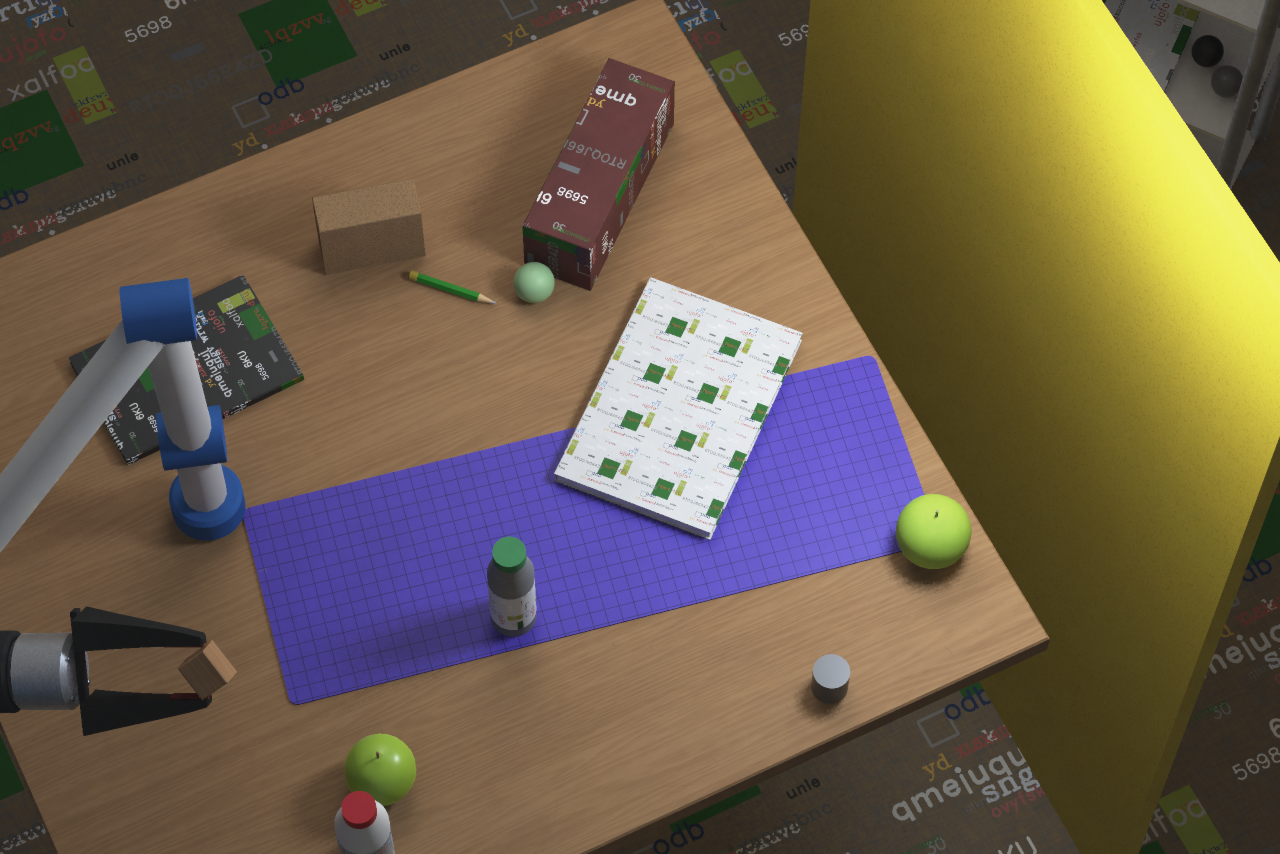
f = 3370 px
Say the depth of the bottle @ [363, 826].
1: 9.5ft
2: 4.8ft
1
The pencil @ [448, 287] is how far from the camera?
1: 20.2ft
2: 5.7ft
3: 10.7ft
3
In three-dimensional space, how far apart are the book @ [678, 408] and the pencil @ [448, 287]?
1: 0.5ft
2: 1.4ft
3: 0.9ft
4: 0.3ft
3
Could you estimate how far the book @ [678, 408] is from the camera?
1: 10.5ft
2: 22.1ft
1
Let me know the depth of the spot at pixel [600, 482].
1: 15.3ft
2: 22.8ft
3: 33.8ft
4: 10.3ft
4
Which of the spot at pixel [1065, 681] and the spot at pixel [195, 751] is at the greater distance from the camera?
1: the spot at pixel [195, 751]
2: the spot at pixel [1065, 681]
2
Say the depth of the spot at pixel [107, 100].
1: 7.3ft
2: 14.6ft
2
